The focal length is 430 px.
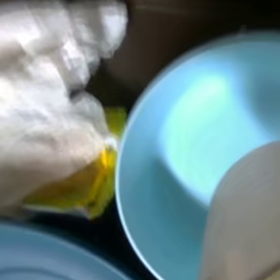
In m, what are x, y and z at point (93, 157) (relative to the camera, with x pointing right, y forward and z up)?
(-0.022, 0.208, -0.009)

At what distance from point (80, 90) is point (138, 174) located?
5.2cm

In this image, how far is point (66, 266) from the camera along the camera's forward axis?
232 mm

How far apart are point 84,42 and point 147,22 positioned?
3.6cm

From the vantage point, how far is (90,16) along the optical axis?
8.22 inches

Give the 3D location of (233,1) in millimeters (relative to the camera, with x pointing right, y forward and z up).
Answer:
(47, 214, 69)

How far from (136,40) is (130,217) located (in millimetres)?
92

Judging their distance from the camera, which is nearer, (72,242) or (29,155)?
(72,242)

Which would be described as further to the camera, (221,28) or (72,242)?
(221,28)

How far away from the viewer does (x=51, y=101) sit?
0.655 ft

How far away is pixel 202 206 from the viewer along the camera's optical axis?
0.658 feet

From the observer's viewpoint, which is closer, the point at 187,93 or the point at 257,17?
the point at 187,93

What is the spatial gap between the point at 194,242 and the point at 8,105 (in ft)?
0.347

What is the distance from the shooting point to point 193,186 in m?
0.201

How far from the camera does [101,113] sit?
0.206m

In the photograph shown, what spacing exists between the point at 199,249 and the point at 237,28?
0.111 metres

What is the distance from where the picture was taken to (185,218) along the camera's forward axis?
7.75 inches

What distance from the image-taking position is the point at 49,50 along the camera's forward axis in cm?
20.3

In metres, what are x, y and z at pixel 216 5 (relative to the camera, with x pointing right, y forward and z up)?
(0.039, 0.215, 0.067)

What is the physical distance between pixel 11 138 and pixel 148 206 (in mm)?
73

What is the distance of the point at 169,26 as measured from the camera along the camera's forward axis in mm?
219
